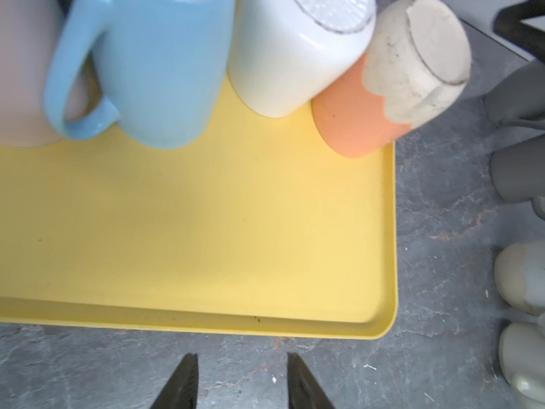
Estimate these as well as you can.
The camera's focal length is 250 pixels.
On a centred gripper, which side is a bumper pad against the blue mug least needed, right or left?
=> Right.
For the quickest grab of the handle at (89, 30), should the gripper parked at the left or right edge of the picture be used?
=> Left.
